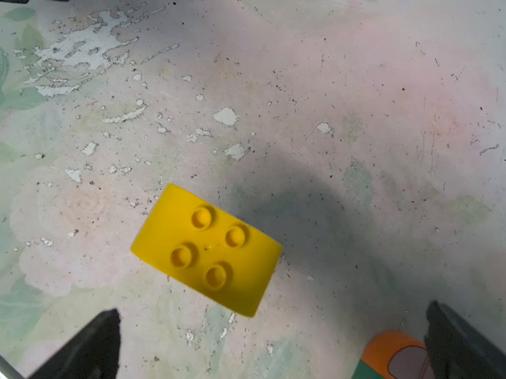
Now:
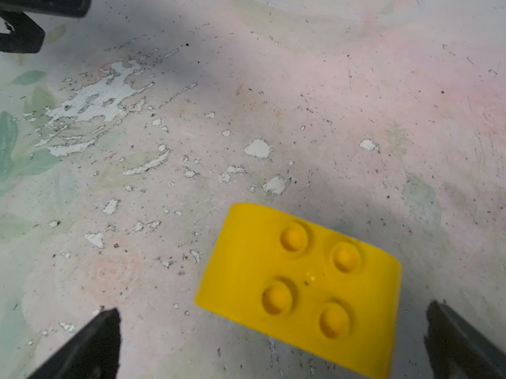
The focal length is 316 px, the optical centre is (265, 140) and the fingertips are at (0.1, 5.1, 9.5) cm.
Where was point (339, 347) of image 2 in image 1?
[216, 292]
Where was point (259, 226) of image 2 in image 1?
[179, 206]
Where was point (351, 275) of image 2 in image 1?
[236, 248]
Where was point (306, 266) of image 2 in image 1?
[207, 238]
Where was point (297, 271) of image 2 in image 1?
[200, 240]
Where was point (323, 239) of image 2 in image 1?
[222, 222]
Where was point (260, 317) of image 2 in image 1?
[168, 266]
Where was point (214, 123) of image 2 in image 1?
[190, 86]
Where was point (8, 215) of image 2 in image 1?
out of view
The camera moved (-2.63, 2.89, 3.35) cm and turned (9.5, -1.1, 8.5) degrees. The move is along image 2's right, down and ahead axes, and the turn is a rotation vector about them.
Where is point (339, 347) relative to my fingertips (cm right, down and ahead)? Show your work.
In image 1: (216, 292)
Lens distortion: small
Corrected for the turn = (216, 292) rotated by (-9.5, 1.1, -8.5) degrees = (247, 368)
Shift in x = 247 − 339 = -92 px
Pixels from centre = 247 − 265 = -18 px
Depth = (focal length × move right − pixels from centre × move ahead) ÷ shift = (316 × (-2.63) − (-18) × 3.35) ÷ (-92) = (-831.08 − (-60.3)) ÷ (-92) = -770.78 ÷ (-92) = 8.4 cm
Right of the camera ≈ 1.9 cm
Down from the camera ≈ 5.1 cm
From the fingertips = (right, down, depth) − fingertips = (1.9, 5.1, 8.4) − (0.1, 5.1, 9.5) = (1.8, 0.0, -1.1) cm
Would the fingertips close on that exact spot? yes
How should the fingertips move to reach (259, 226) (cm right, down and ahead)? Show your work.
In image 1: (179, 206)
Lens distortion: small
Corrected for the turn = (179, 206) rotated by (-9.5, 1.1, -8.5) degrees = (196, 275)
Shift in x = 196 − 259 = -63 px
Pixels from centre = 196 − 265 = -69 px
Depth = (focal length × move right − pixels from centre × move ahead) ÷ shift = (316 × (-2.63) − (-69) × 3.35) ÷ (-63) = (-831.08 − (-231.15)) ÷ (-63) = -599.93 ÷ (-63) = 9.5 cm
Right of the camera ≈ -0.2 cm
Down from the camera ≈ 2.4 cm
From the fingertips = (right, down, depth) − fingertips = (-0.2, 2.4, 9.5) − (0.1, 5.1, 9.5) = (-0.3, -2.7, 0.0) cm
Would the fingertips close on that exact spot? no
